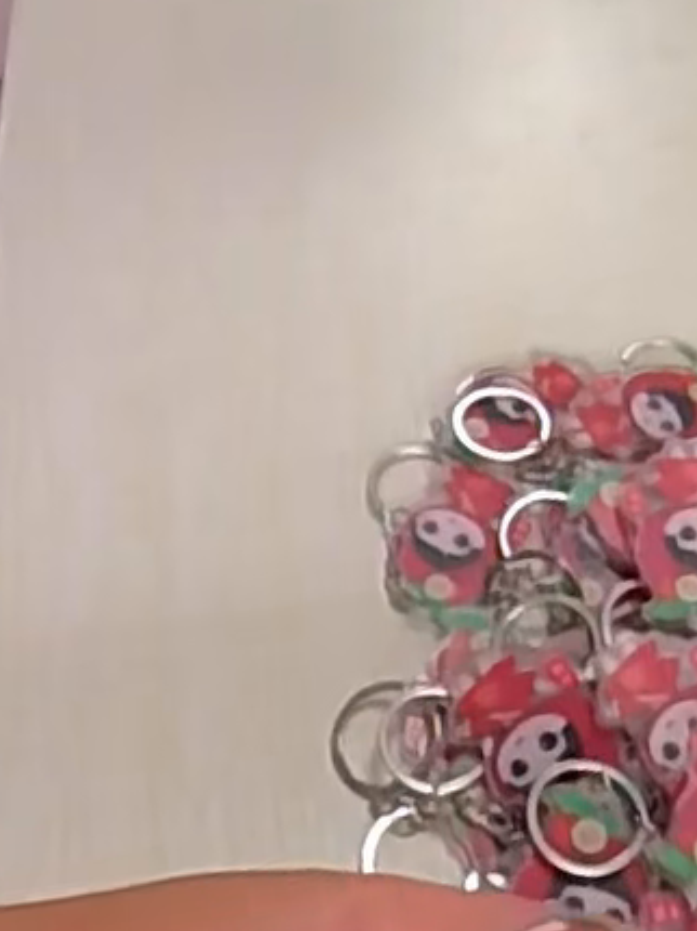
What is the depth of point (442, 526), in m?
0.335
